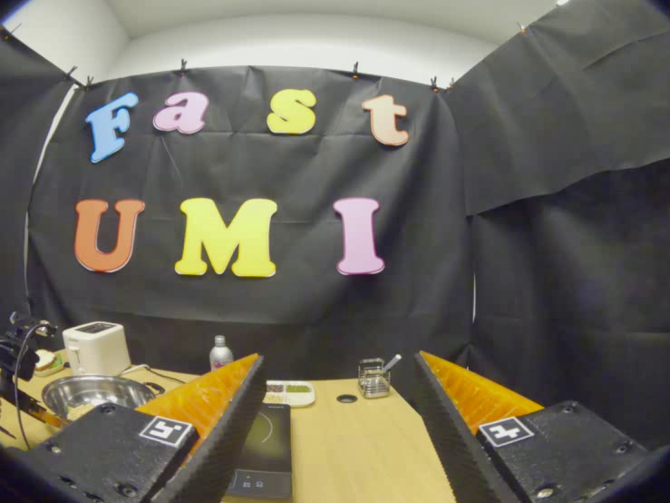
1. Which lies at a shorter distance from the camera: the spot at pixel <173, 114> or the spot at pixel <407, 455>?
spot at pixel <407, 455>
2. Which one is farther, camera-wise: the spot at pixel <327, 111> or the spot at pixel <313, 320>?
spot at pixel <327, 111>
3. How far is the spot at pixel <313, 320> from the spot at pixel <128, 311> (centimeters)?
69.2
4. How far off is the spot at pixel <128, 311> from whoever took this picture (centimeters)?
84.9
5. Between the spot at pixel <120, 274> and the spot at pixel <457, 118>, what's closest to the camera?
spot at pixel <120, 274>
